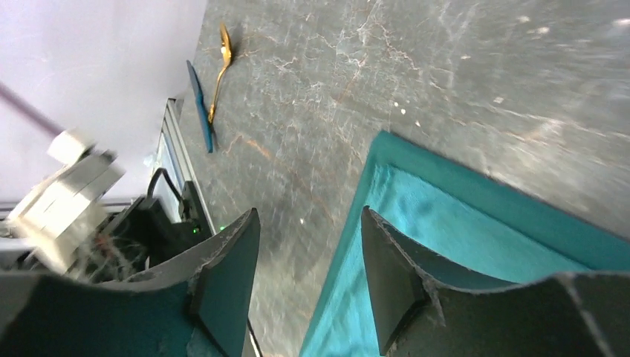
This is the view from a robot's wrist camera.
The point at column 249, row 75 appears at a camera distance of 35.7 cm.
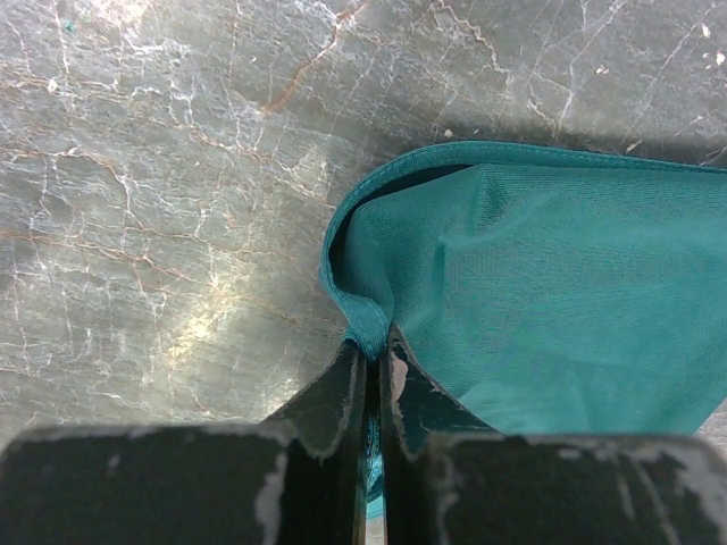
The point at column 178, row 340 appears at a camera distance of 21.2 cm.
